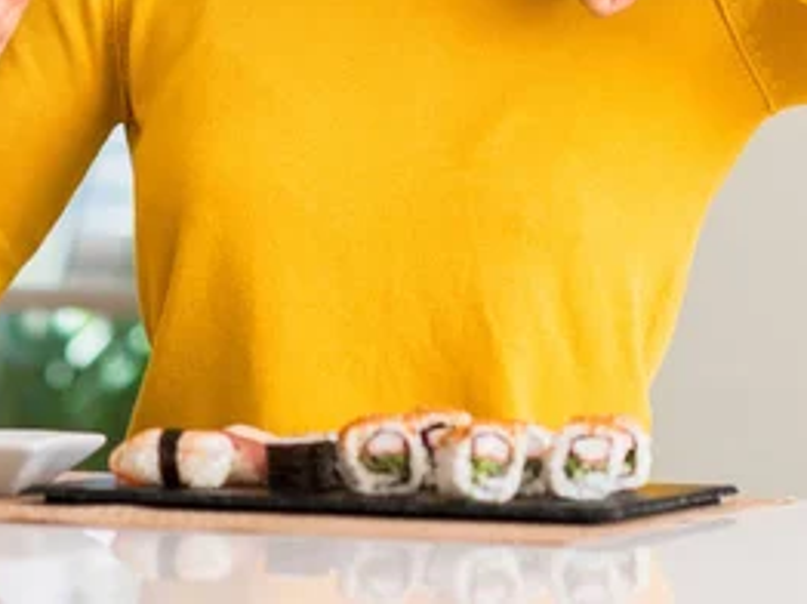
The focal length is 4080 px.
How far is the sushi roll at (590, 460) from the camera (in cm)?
156.9
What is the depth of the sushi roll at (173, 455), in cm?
161.5
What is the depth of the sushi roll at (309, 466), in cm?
160.1
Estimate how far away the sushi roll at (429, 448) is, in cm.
158.2
